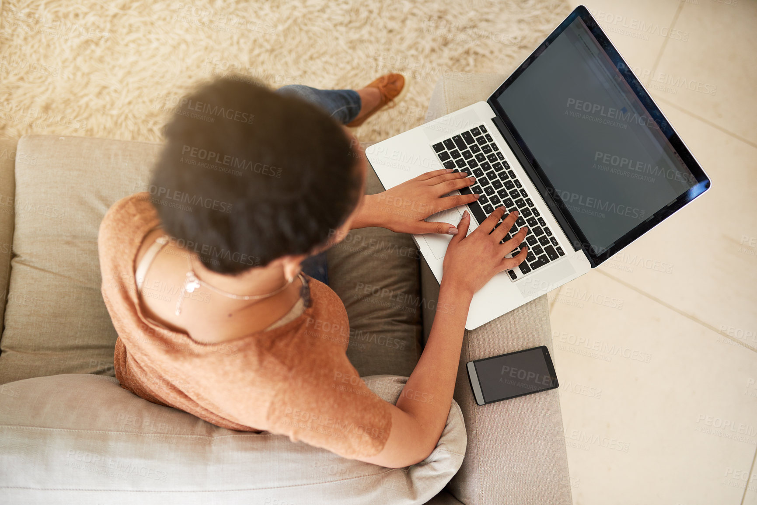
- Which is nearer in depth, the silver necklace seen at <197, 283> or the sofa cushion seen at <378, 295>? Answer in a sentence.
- I'd say the silver necklace.
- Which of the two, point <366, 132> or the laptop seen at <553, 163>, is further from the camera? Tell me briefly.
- Looks like point <366, 132>.
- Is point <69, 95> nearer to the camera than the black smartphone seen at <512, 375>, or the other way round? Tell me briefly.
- Should be the black smartphone seen at <512, 375>.
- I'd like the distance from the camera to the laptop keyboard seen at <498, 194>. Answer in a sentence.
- The laptop keyboard seen at <498, 194> sits about 37.6in away.
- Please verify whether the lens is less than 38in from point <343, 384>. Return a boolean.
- true
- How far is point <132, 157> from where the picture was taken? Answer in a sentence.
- It's 39.9in away.
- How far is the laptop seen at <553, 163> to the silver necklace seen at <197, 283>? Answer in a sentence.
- It comes to 24.5in.
